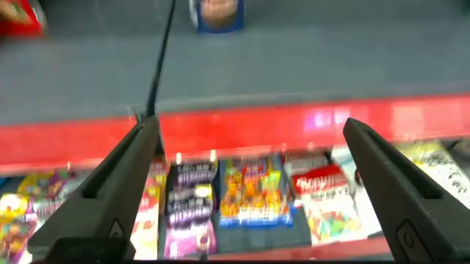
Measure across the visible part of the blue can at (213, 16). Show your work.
Real size ≈ 5.9 cm
Opposite edges: (192, 16), (243, 16)
Apparent size = 243 - 192 = 51 px
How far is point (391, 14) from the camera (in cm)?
29.8
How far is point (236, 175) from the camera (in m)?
0.57
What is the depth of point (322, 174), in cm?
56.3
